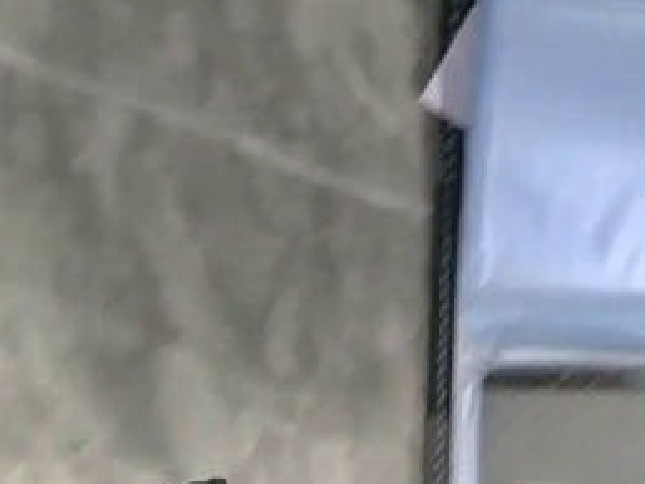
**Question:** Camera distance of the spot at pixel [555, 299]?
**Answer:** It's roughly 0.194 m from the lens.

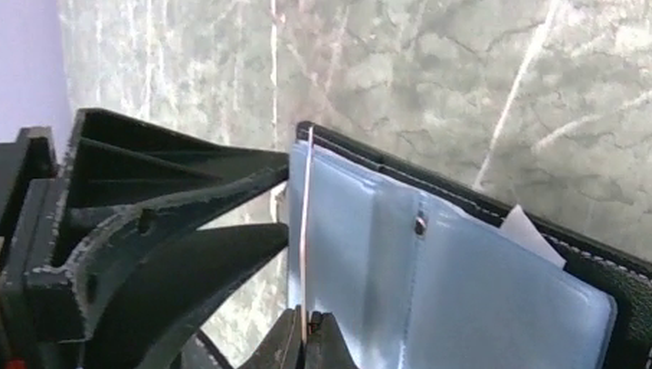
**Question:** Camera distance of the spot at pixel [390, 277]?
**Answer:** It's roughly 0.191 m from the lens.

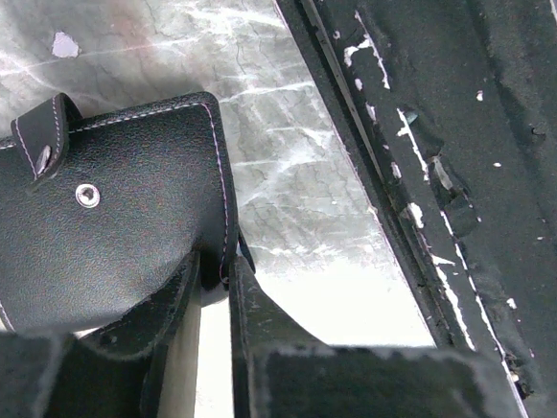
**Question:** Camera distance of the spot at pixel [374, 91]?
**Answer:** It's roughly 0.143 m from the lens.

